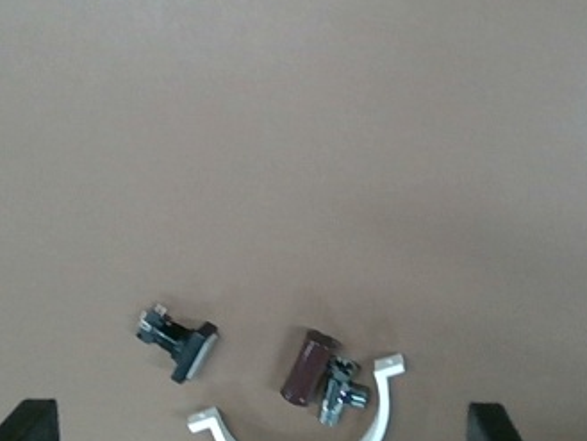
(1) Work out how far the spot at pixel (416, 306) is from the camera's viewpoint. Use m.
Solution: roughly 0.617 m
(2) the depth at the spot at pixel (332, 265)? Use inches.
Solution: roughly 24.2 in
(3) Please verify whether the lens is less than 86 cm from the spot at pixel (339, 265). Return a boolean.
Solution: true
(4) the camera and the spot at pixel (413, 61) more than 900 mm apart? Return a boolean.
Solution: false
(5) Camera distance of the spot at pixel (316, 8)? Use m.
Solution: roughly 0.570 m
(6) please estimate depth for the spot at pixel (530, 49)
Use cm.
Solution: roughly 56.8 cm
